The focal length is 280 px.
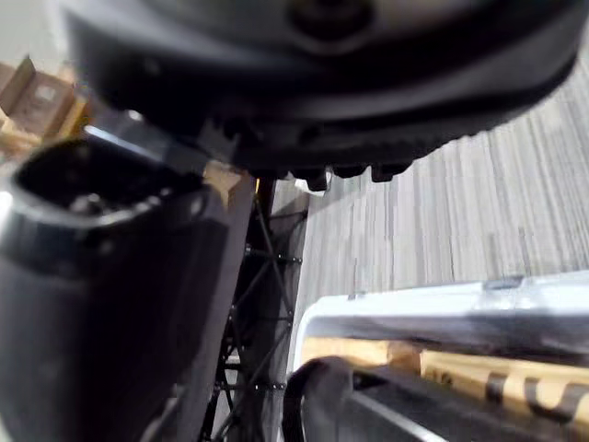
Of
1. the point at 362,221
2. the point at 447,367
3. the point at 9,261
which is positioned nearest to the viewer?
the point at 9,261

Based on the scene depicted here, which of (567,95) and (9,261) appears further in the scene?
(567,95)

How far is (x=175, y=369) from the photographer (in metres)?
0.07

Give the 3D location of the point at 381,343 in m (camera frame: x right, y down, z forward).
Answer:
(0.070, 0.101, 0.241)

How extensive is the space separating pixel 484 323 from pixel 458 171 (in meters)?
0.82

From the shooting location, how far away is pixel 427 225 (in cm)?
93.6

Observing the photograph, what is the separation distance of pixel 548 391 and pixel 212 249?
0.19 m

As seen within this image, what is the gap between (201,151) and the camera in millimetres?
60

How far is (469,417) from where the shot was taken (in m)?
0.12

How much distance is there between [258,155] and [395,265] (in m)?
1.02

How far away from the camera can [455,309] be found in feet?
0.69

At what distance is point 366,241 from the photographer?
3.867ft

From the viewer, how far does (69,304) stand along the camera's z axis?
0.139ft

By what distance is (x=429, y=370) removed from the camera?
20.1 cm

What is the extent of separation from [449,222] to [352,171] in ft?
2.93

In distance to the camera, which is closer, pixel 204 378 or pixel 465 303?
pixel 204 378

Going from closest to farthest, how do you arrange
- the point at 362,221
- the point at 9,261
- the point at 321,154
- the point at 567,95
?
the point at 9,261, the point at 321,154, the point at 567,95, the point at 362,221

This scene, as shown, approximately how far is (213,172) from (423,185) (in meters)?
1.04

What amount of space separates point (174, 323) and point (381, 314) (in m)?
0.24

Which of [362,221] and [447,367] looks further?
[362,221]

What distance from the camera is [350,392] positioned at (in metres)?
0.17

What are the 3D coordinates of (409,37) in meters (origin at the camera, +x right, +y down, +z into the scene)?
(0.017, -0.029, 0.043)

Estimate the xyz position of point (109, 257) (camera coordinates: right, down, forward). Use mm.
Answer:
(-30, 5, 44)
